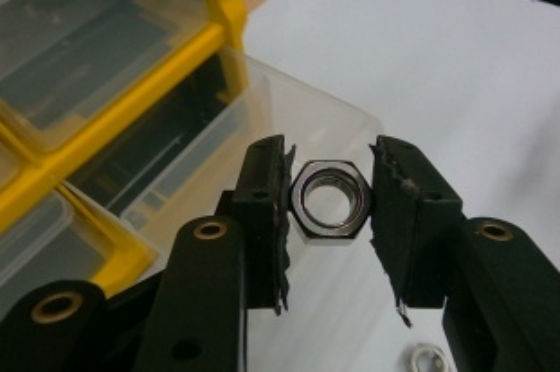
The real-world width of the large silver hex nut is close to 1.8 centimetres.
